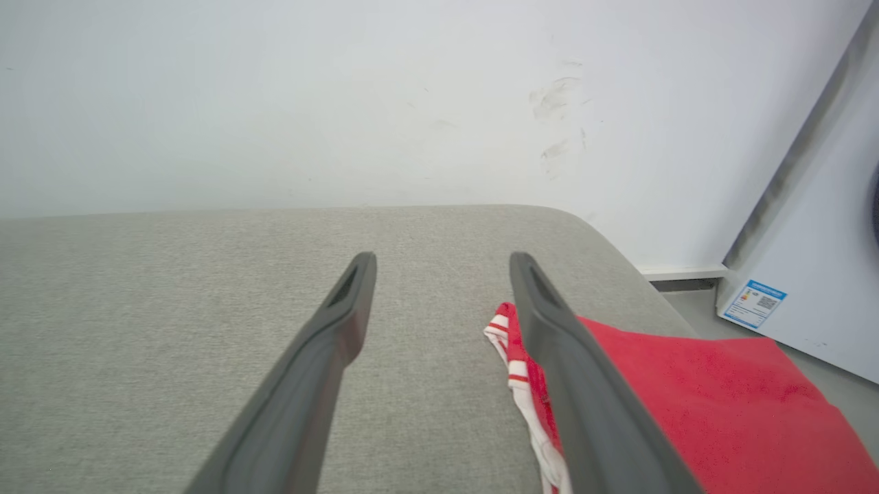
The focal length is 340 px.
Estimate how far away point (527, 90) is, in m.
0.553
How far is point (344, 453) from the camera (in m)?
0.187
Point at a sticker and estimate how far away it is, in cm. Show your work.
Pixel: (758, 299)
Opposite edges: (740, 293), (768, 315)
Size in the image = sqrt((768 - 740)^2 + (315 - 293)^2) = 36 px
Actual size: about 7.2 cm
Distance from the camera = focal length * actual size / size in the image = 340 * 7.2 / 36 = 68.0 cm
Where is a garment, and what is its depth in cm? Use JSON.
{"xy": [764, 440], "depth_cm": 17.9}
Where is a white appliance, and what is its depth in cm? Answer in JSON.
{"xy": [798, 293], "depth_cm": 63.7}
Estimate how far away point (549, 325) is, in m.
0.079
